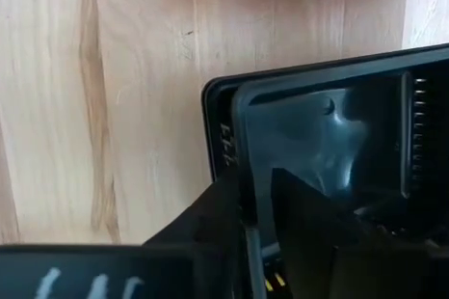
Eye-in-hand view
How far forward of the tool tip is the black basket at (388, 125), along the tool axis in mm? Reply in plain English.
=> Approx. 84 millimetres.
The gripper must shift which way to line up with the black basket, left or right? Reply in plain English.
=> right
